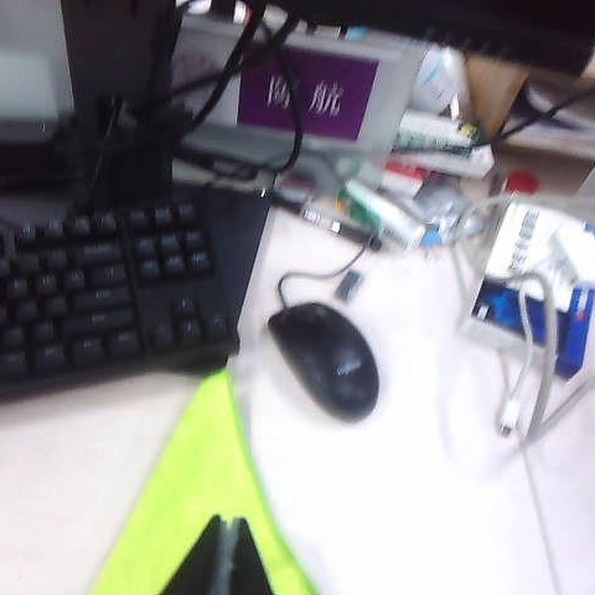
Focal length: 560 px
Measured at the fingertips, my distance to the black mouse near <331, 358> is 323 mm.
The distance from the fingertips to the black keyboard near <70, 300> is 344 mm.
